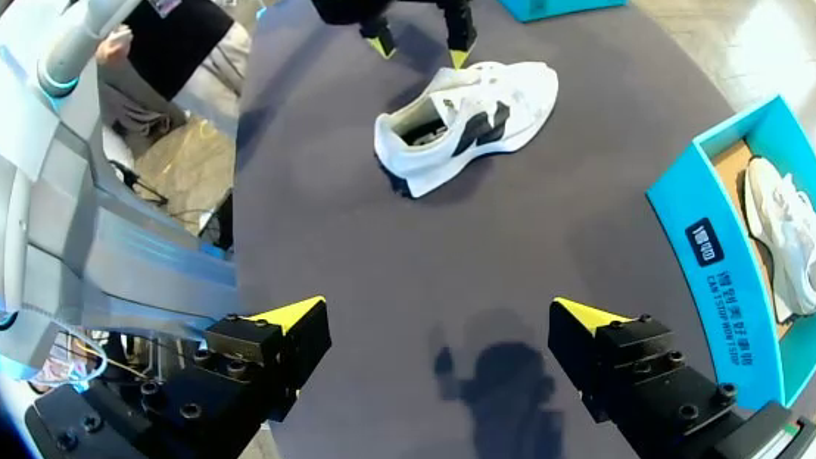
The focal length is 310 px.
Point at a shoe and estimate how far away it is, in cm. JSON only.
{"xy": [463, 124], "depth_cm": 36.7}
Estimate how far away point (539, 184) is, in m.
0.410
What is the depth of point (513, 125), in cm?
40.6
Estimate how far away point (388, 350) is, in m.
0.353
